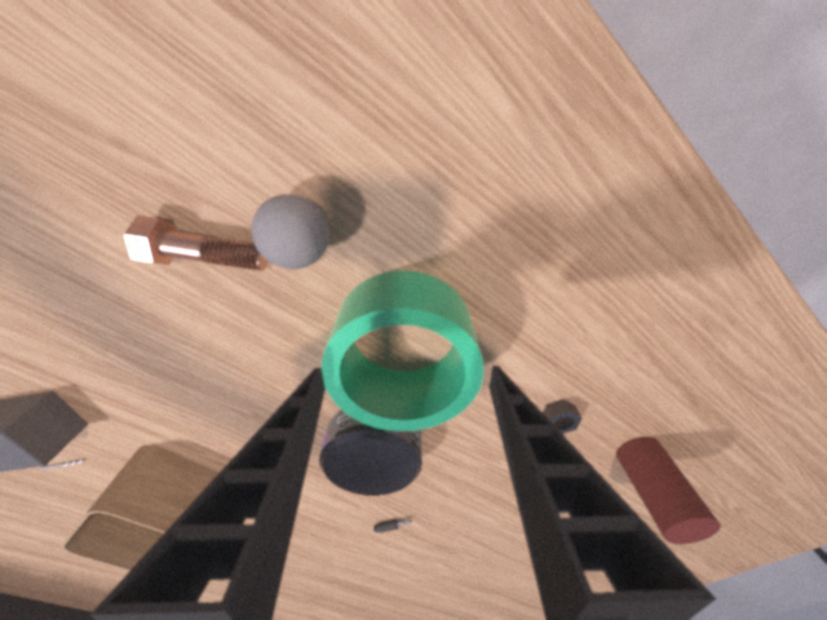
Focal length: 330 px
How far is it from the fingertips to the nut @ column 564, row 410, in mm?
172mm

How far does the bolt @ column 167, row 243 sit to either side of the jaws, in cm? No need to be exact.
13cm to the left

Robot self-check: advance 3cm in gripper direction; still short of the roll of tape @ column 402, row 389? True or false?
True

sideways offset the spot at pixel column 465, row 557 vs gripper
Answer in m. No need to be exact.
0.07m to the right

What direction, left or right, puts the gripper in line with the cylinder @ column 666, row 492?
Right

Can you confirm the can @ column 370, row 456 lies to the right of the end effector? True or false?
False

